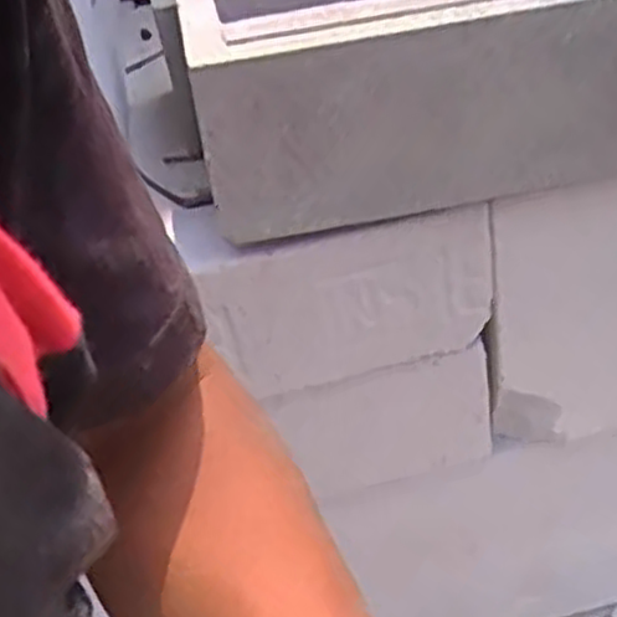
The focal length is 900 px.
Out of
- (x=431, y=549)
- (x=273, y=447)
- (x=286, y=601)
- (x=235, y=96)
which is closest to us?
(x=286, y=601)

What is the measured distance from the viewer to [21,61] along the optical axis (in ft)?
0.697

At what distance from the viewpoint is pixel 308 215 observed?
0.475 metres

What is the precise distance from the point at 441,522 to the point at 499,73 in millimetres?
318

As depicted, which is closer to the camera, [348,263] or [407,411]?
[348,263]

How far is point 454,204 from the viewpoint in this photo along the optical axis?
0.484m

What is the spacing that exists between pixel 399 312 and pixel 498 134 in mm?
116

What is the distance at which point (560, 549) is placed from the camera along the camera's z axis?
0.690 m

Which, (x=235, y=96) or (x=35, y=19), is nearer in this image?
(x=35, y=19)

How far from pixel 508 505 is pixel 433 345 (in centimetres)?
16.7

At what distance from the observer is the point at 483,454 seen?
0.603 meters

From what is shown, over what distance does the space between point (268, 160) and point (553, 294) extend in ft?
0.712

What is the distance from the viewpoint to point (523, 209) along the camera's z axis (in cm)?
51.9

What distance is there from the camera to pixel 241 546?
0.284 meters

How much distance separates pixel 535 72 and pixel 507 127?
3.2 cm

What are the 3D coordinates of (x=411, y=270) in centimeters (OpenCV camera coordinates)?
(5.8, -2.2, 50.9)

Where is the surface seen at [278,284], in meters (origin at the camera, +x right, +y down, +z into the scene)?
(-0.016, -0.013, 0.501)

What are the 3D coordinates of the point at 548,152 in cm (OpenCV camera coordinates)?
(13.0, -8.4, 48.9)

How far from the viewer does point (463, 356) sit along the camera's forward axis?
55.1 cm

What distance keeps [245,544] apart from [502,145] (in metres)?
0.280

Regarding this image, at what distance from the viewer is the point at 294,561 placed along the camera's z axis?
28.7 cm

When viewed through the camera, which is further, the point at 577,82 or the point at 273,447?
the point at 577,82

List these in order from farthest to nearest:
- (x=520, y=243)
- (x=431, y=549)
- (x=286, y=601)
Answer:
(x=431, y=549)
(x=520, y=243)
(x=286, y=601)
